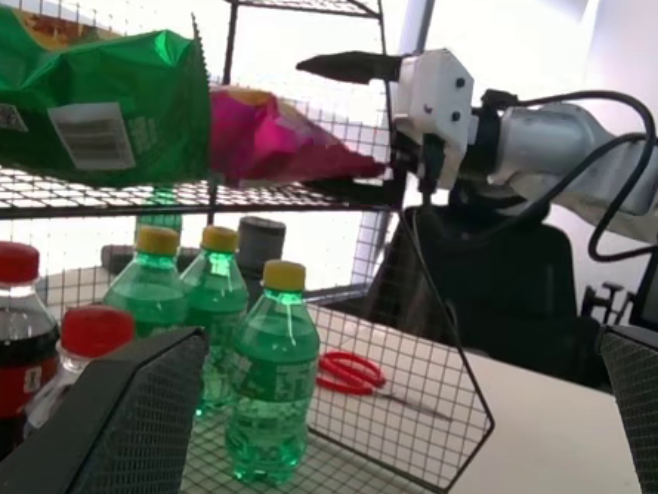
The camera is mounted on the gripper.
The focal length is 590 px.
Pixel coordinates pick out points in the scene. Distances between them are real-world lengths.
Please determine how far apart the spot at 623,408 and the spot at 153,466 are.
7.4 cm.
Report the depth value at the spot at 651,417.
8.3 cm.
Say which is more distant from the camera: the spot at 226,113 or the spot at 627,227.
The spot at 627,227.
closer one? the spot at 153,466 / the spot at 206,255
The spot at 153,466.
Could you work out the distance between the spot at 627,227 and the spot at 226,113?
27.0 cm.
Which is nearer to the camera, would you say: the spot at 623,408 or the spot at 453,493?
The spot at 623,408.
